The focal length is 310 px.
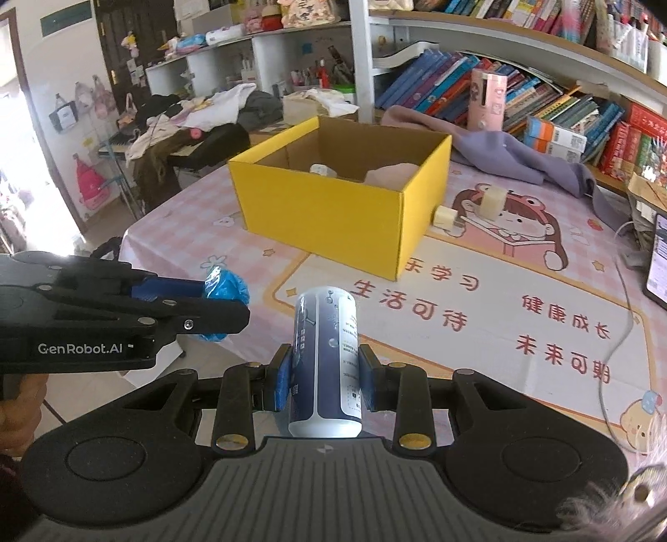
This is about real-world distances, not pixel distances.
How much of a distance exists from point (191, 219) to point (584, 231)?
2.315ft

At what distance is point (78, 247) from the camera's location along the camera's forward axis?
1928 mm

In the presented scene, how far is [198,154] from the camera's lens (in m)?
0.743

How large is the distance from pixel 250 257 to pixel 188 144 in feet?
2.011

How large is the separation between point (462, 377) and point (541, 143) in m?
0.714

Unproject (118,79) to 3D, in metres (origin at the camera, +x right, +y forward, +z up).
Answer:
(-1.627, 1.683, 1.571)

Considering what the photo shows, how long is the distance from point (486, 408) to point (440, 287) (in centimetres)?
30.1

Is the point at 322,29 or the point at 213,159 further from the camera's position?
the point at 322,29

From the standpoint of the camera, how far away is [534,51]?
51.7 centimetres

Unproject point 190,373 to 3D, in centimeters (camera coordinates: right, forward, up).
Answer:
(-3.9, 8.3, -2.8)

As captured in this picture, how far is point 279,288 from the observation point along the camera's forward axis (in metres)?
0.371

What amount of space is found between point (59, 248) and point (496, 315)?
2930 millimetres

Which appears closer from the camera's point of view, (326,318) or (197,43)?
(326,318)

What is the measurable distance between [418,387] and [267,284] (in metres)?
0.313

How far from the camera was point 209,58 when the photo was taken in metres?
1.024

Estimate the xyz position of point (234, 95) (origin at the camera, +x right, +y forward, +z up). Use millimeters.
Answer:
(-260, 775, 536)

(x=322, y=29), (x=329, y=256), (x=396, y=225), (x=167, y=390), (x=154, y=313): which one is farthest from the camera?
(x=322, y=29)

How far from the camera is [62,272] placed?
0.133 m

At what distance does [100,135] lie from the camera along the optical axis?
187.2 centimetres

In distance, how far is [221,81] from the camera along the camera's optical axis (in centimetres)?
113.3

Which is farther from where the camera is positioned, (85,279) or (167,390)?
(85,279)

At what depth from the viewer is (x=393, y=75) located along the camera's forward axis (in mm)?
705

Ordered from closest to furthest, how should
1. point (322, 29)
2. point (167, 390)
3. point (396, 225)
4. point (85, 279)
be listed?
point (167, 390), point (85, 279), point (396, 225), point (322, 29)
